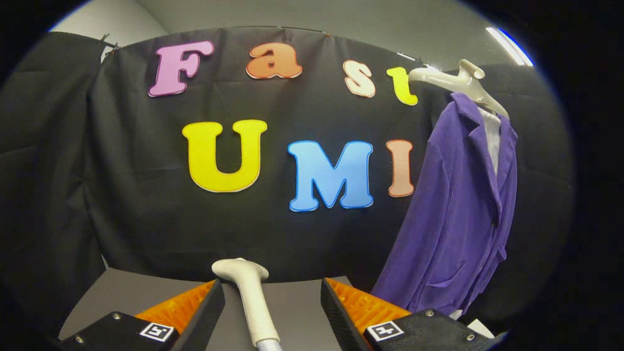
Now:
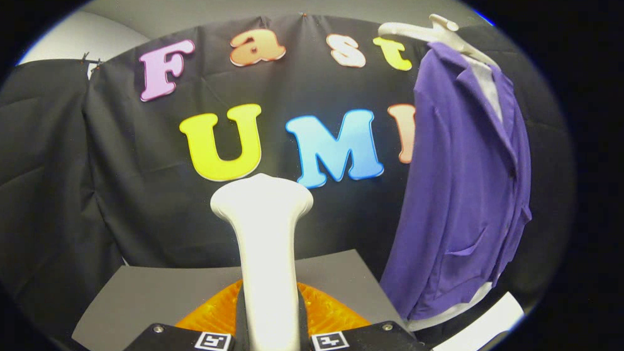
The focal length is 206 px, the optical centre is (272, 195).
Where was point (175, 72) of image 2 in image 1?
[189, 72]
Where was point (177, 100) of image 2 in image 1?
[184, 102]
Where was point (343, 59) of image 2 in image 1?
[355, 87]
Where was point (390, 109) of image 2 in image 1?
[389, 144]
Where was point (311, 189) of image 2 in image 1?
[301, 212]
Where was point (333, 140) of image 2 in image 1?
[331, 168]
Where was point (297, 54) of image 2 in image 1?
[312, 75]
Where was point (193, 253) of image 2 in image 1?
[174, 259]
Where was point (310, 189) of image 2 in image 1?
[301, 212]
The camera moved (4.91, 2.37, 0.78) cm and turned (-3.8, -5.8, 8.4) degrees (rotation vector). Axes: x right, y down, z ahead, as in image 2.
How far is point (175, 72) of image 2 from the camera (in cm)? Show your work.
Match in image 1: (189, 72)
Lens distortion: too large to triangulate
Depth by eye ≈ 60.9 cm
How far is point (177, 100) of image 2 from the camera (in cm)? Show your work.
Match in image 1: (184, 102)
Lens distortion: too large to triangulate
Depth by eye ≈ 64.3 cm
